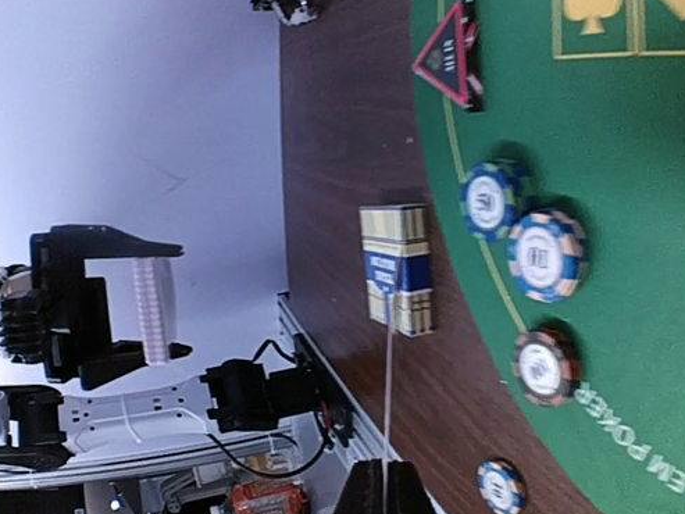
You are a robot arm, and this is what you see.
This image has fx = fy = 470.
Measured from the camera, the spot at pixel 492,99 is 22.9 centimeters away.
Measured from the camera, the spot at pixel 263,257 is 75.4 centimeters away.
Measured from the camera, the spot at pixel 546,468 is 22.9 centimeters away.
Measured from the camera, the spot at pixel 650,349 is 15.8 centimeters away.
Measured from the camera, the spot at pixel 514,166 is 21.4 centimeters away.
